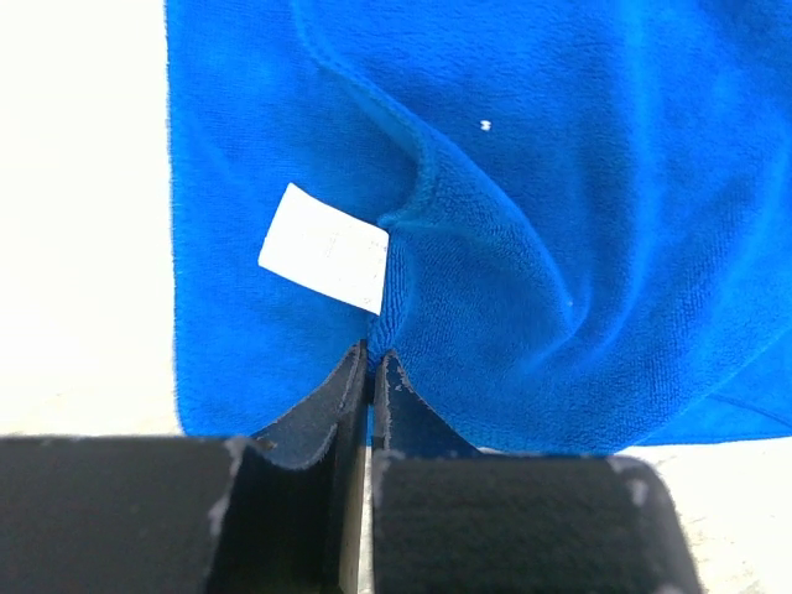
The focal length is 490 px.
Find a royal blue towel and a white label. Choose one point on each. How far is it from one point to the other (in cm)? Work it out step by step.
Royal blue towel: at (571, 166), depth ≈ 15.8 cm
White label: at (319, 248), depth ≈ 15.1 cm
Difference in the image plane ≈ 8.6 cm
Depth difference = 15.8 - 15.1 = 0.7 cm
Distance = √(difference in the image plane² + depth difference²) = √(8.6² + 0.7²) = 8.6 cm
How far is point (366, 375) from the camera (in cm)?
11.8
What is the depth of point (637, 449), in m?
0.22
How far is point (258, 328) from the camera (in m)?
0.16
